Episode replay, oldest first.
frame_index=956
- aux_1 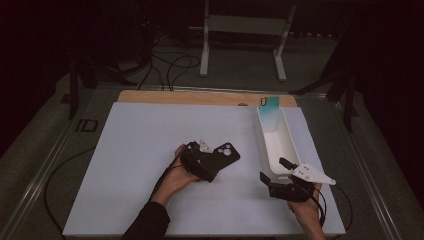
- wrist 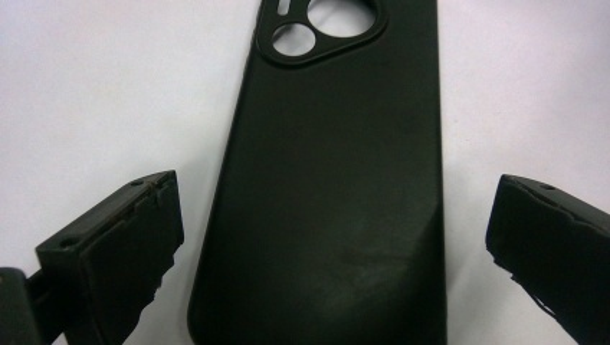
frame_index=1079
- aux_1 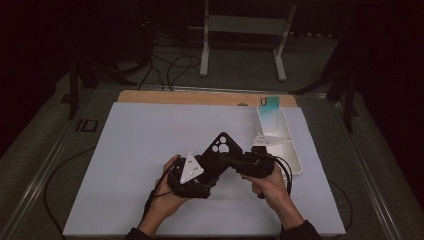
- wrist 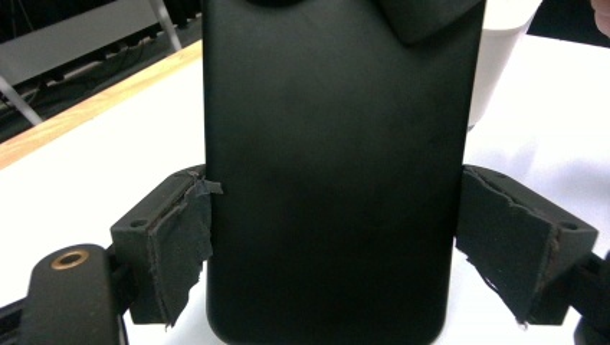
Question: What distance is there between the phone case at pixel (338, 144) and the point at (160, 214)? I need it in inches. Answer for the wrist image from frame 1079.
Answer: 1.9 in

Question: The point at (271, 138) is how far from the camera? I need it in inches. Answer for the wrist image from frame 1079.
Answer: 3.4 in

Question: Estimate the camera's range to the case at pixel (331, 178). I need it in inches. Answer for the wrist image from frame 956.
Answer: 4.0 in

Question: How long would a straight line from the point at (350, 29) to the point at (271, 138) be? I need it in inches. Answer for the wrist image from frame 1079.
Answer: 1.4 in

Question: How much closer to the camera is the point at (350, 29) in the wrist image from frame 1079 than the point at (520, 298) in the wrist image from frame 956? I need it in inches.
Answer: 0.8 in

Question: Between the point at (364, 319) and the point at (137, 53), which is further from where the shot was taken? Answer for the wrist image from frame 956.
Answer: the point at (137, 53)

